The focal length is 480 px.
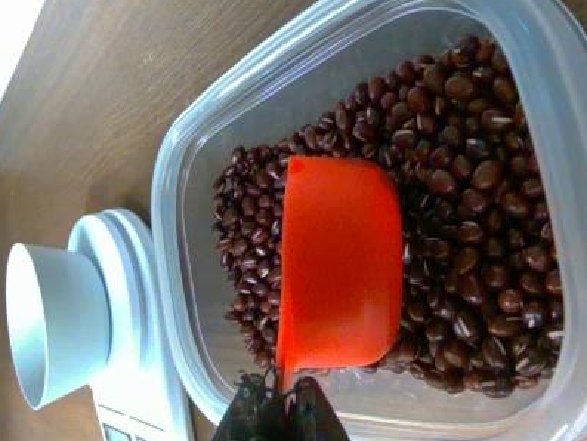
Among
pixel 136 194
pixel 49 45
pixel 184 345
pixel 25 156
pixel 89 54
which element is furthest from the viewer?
pixel 25 156

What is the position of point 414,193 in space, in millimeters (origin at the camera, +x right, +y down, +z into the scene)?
(35, -8, 141)

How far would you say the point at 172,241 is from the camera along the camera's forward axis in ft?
0.64

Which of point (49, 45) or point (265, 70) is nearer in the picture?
point (265, 70)

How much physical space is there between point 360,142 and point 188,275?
0.09m

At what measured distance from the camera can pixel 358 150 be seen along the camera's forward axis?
155 mm

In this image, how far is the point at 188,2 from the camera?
31.6 cm

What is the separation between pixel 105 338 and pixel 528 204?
303mm

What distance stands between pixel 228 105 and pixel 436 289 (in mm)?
89

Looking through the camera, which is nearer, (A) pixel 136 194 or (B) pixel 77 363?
(B) pixel 77 363

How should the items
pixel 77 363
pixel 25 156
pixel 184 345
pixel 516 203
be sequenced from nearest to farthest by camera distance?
pixel 516 203, pixel 184 345, pixel 77 363, pixel 25 156

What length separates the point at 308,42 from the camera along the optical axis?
12.8 cm

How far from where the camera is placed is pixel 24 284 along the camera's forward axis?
1.261 ft

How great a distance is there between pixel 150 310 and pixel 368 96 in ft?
0.78

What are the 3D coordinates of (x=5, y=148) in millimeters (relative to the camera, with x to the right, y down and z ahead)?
(-476, -118, 783)

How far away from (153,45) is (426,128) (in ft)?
0.94

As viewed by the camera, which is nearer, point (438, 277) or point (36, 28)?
point (438, 277)

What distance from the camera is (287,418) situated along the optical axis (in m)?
0.07

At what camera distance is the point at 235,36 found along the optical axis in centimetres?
27.7

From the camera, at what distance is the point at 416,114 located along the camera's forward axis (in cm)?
13.7

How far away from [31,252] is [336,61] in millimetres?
278

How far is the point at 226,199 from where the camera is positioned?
0.20 meters

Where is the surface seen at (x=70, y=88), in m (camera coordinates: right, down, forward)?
(-0.238, -0.141, 0.508)
